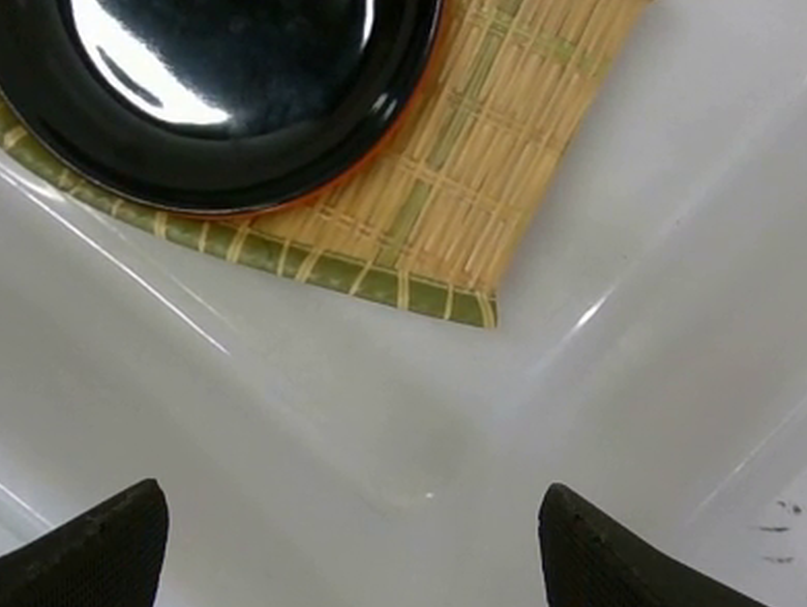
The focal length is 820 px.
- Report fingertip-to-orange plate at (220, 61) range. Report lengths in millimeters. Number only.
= 170
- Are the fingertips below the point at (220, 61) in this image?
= yes
